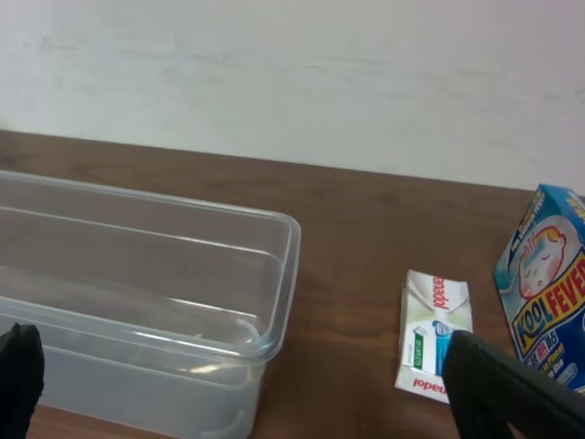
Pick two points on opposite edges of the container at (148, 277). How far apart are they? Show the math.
Real span ≈ 15.7 cm
Opposite edges: (45, 403), (79, 183)
Apparent span = sqrt((79 - 45)^2 + (403 - 183)^2) = 223 px
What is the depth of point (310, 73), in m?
0.553
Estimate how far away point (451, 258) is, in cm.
42.6
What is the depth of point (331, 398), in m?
0.278
